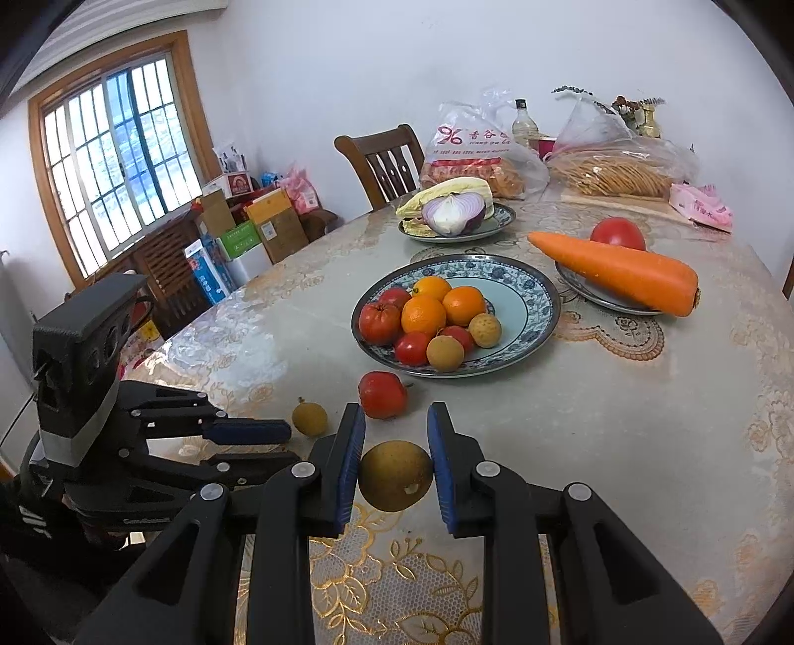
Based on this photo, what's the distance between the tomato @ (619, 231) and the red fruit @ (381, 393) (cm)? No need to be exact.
27 centimetres
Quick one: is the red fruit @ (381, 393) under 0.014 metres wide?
no
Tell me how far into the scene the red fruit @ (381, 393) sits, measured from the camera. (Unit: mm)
180 millimetres
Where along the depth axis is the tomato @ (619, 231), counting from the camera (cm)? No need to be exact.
23 centimetres
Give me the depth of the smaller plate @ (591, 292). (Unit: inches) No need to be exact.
9 inches
